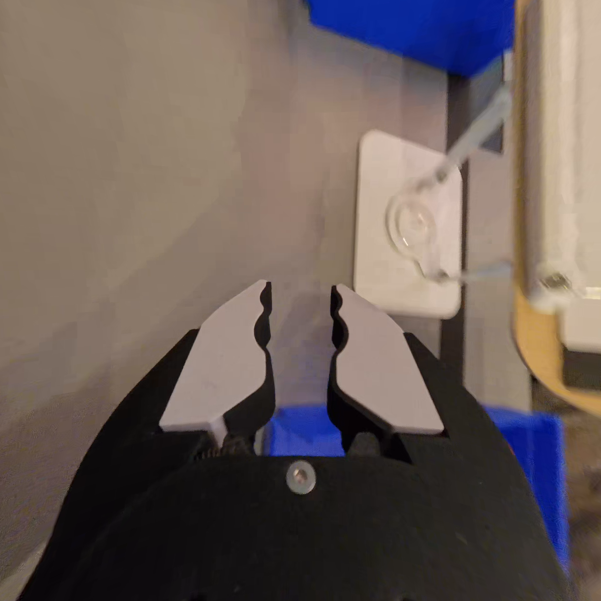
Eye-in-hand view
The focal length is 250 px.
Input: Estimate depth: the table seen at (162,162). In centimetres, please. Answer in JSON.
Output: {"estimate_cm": 24.4}
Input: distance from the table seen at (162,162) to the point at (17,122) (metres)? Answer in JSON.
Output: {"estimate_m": 0.108}
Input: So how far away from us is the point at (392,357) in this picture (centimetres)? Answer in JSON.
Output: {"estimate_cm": 8.3}
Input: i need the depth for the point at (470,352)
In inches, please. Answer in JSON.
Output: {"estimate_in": 14.3}
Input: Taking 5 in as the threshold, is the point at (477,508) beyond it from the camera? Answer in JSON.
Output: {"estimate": false}
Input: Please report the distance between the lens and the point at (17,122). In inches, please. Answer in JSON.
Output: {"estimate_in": 8.2}
